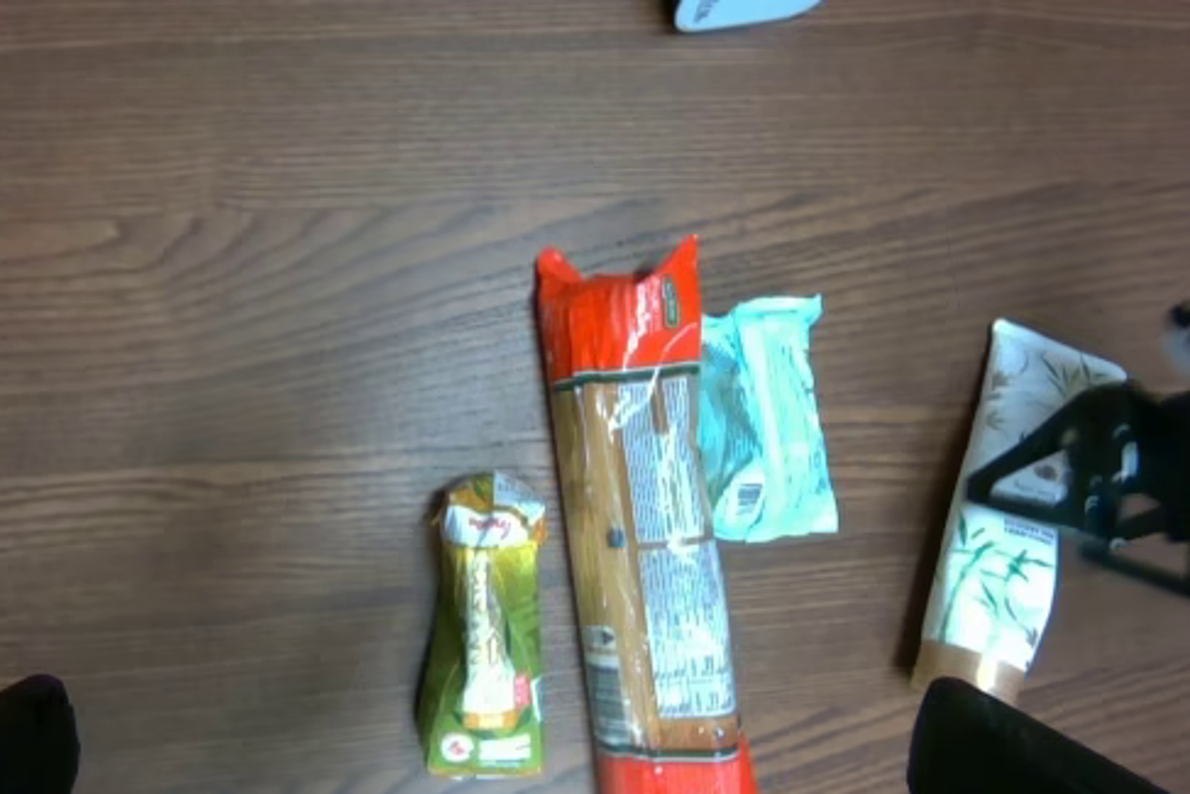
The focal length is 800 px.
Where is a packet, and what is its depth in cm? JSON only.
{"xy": [619, 321], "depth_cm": 37.2}
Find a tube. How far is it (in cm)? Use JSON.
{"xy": [995, 577], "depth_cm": 40.2}
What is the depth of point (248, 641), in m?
0.39
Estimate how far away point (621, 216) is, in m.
0.42
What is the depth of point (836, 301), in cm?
44.0
